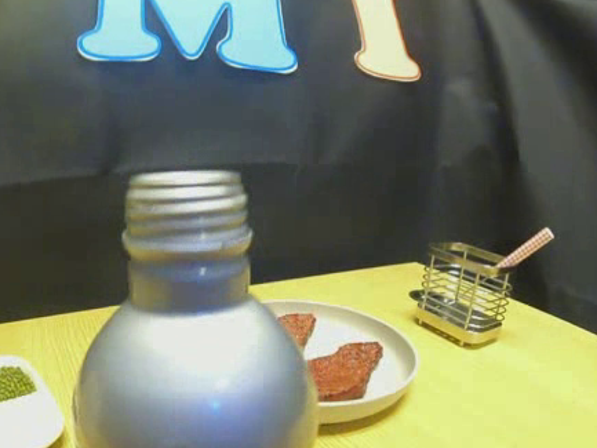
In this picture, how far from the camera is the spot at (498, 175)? ~37.8 inches
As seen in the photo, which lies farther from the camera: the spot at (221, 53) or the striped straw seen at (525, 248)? the spot at (221, 53)
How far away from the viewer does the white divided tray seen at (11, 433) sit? ~8.3 inches
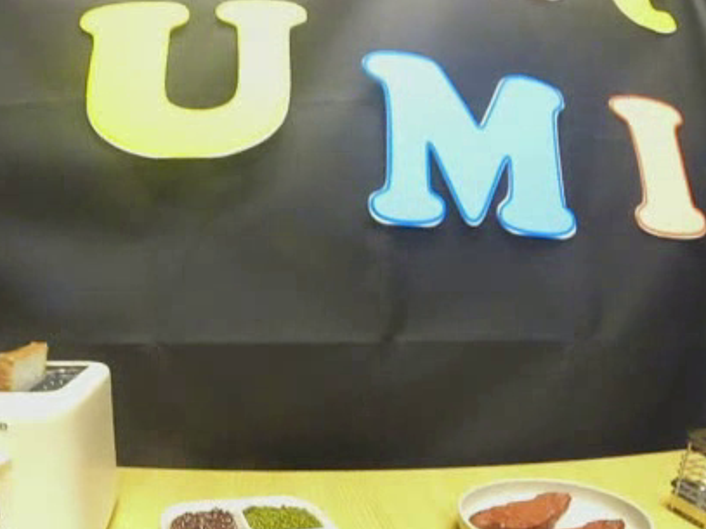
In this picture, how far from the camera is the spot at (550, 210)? ~34.4 inches
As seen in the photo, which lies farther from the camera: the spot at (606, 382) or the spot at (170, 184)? the spot at (606, 382)
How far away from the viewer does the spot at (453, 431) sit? ~30.7 inches
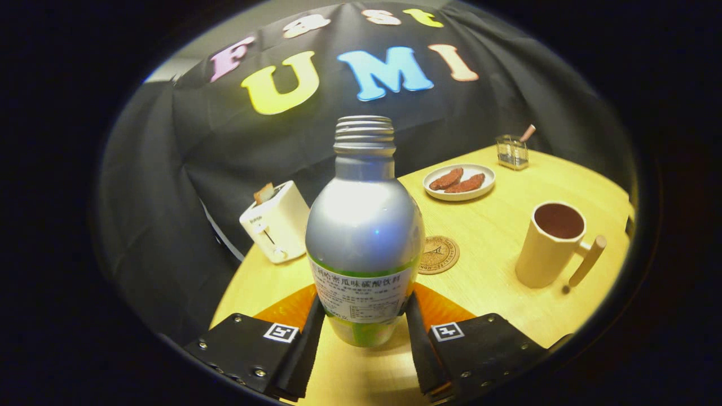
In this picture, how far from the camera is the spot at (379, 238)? ~2.9 inches
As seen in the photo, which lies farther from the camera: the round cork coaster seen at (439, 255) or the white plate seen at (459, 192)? the white plate
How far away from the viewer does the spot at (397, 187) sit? ~3.4 inches
